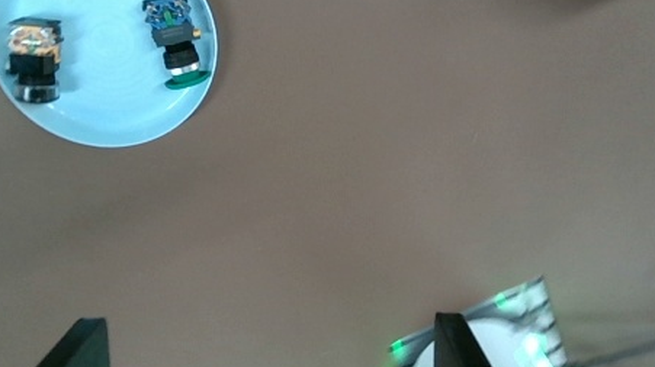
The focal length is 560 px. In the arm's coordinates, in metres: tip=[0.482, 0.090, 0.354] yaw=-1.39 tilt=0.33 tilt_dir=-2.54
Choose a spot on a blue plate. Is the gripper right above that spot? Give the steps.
Blue plate: pixel (102, 124)
Where the gripper would land: (237, 31)
Offset right in the picture ~ -0.128 m
Offset up in the picture ~ -0.076 m
Picture right, in the arm's axes = (cos(yaw), sin(yaw)) = (cos(-1.39), sin(-1.39)) = (0.180, -0.984)
Picture up, in the arm's axes = (-sin(yaw), cos(yaw)) = (0.984, 0.180)
Move = offset right * picture right + offset up * picture up = -0.128 * (0.180, -0.984) + (-0.076) * (0.984, 0.180) = (-0.098, 0.112) m
Target = tip + move = (0.482, 0.090) + (-0.098, 0.112) = (0.384, 0.202) m
Length of the move = sqrt((-0.098)**2 + 0.112**2) = 0.149 m
Lined up (within 0.02 m)? 0.149 >= 0.02, so no
